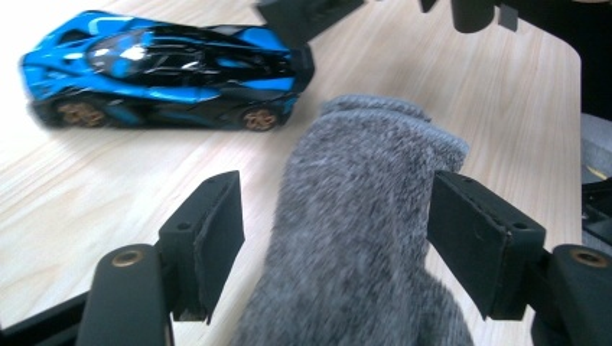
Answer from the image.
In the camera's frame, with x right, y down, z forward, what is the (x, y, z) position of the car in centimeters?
(-9.4, -5.2, 15.9)
